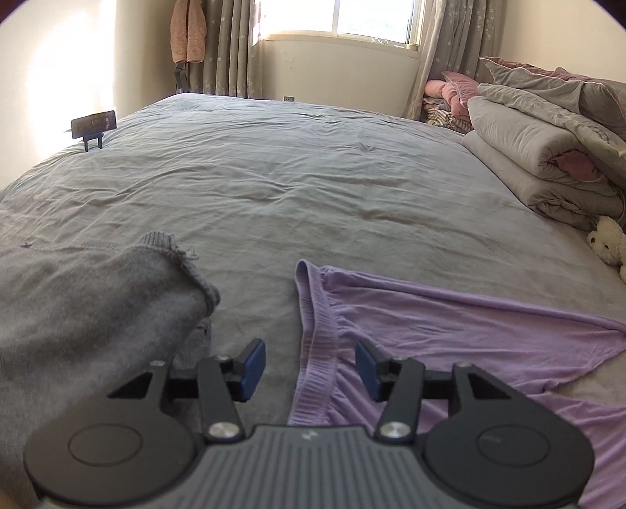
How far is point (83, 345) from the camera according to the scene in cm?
9.5

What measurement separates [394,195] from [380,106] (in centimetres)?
199.6

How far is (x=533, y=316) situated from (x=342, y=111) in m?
1.188

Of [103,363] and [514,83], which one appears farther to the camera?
[514,83]

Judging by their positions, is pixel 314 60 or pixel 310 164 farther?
pixel 314 60

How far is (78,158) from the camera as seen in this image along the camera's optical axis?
1.960ft

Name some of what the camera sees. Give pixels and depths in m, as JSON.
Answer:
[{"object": "grey bed sheet", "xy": [294, 188], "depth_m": 0.483}, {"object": "stand", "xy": [93, 137], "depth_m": 0.660}, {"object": "purple garment", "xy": [450, 333], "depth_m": 0.270}, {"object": "grey knit garment", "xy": [90, 305], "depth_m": 0.109}, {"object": "ribbed waistband", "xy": [313, 352], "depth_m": 0.243}]

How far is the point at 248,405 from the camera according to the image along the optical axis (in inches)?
8.07

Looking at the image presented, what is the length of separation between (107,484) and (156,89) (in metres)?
2.567

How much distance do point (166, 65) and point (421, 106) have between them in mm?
2058

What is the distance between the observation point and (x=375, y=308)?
29.1cm

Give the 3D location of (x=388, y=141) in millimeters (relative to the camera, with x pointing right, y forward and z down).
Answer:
(248, 826, -422)

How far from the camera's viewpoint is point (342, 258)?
1.155ft

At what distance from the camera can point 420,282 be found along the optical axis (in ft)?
1.088

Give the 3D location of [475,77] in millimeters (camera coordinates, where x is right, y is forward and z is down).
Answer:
(1342, 1659, -1599)

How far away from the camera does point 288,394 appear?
21.6cm

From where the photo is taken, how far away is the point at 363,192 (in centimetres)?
50.4

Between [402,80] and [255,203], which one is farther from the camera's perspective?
[402,80]
